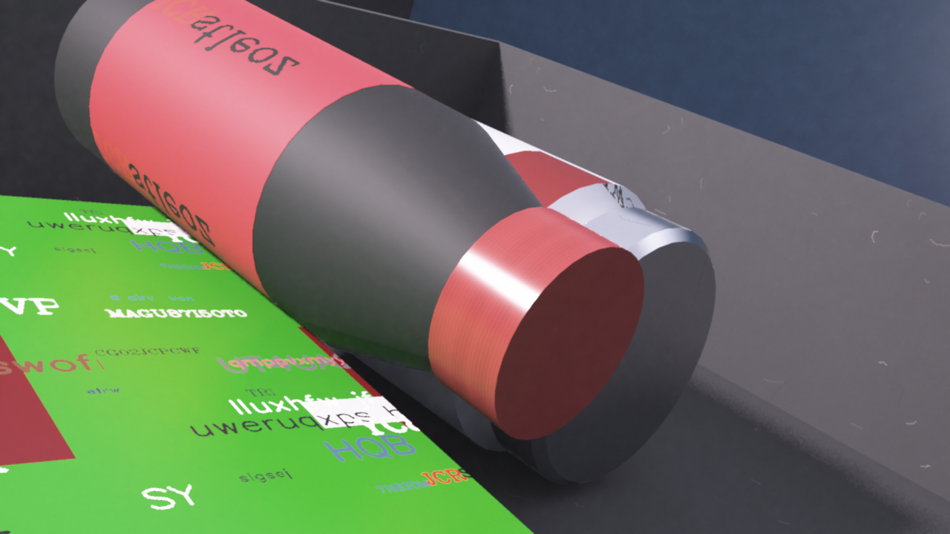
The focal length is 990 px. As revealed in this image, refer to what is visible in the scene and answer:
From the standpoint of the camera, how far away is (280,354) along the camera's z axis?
0.477 ft

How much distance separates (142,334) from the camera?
0.139 metres

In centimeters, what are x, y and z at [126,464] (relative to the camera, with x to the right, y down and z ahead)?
(-3.8, 2.1, 10.8)

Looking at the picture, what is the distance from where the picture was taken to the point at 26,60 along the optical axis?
0.808 feet

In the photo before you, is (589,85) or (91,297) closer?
(91,297)

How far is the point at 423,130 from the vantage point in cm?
14.3

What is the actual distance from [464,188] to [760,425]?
17.1cm

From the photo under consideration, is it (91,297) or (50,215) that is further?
(50,215)

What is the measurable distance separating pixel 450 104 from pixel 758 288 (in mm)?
129

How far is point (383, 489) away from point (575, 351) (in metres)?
0.034

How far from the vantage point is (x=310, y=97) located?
0.493 ft

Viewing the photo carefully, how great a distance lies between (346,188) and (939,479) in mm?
204

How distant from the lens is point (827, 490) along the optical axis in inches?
9.79

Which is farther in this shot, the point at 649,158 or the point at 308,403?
the point at 649,158

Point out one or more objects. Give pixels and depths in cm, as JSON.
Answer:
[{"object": "bottle", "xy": [352, 202], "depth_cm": 13.8}]

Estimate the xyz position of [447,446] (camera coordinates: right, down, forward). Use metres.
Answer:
(-0.006, 0.038, 0.210)

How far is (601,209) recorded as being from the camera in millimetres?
197

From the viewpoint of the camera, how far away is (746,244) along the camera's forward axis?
11.92 inches
